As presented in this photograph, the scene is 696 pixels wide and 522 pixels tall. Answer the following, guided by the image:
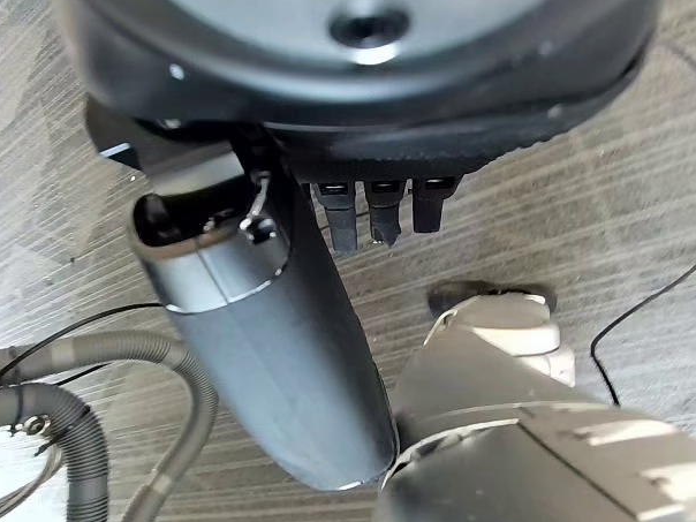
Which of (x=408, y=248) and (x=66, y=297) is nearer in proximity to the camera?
(x=408, y=248)

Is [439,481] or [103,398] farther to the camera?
[103,398]

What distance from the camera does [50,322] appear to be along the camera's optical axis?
98.9 cm

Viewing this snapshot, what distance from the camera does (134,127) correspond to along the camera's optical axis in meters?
0.062

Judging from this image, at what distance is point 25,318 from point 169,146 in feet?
4.444

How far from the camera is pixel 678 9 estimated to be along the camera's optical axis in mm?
485

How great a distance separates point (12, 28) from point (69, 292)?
0.756 meters

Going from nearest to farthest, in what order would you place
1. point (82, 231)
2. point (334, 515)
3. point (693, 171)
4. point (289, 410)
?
1. point (289, 410)
2. point (693, 171)
3. point (334, 515)
4. point (82, 231)

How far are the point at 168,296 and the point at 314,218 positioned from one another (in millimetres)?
34

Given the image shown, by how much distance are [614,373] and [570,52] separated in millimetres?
638

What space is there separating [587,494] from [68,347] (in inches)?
20.95

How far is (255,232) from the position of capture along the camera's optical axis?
0.216 ft

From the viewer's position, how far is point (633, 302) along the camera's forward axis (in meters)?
0.517

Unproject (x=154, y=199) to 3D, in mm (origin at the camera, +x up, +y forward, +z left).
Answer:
(12, 70, 39)

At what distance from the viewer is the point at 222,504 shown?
816mm

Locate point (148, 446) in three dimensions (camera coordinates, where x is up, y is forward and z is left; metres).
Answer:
(-0.474, 0.874, 0.512)

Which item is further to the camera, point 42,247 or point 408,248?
point 42,247

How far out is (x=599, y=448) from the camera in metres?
0.114

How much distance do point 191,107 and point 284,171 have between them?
20 mm

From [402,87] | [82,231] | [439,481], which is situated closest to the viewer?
[402,87]

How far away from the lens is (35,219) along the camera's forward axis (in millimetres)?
973

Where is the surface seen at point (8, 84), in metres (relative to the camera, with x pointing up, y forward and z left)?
(0.499, 0.969, 0.961)

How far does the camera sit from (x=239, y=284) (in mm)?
68
